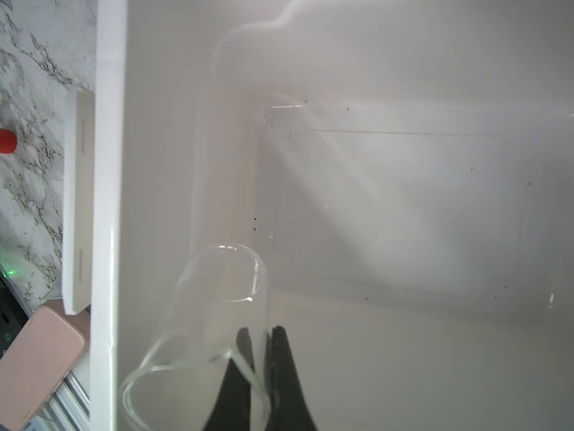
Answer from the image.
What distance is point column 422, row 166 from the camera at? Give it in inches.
about 9.5 in
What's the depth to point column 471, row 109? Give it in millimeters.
about 235 mm
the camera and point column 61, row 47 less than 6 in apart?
no
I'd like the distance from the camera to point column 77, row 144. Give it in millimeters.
about 82 mm
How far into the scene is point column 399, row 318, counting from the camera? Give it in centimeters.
about 25.7 cm
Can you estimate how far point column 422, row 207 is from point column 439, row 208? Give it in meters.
about 0.014 m
